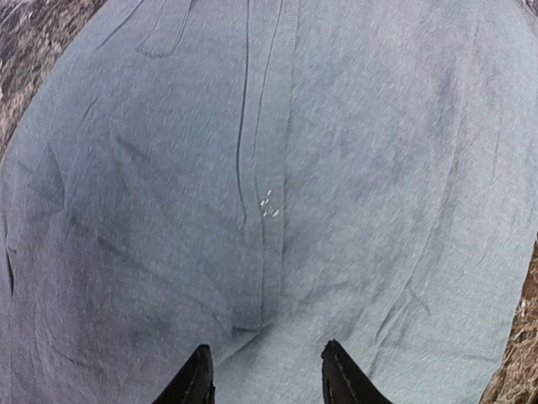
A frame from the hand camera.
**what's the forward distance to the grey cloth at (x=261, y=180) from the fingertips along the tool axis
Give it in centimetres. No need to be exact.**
7

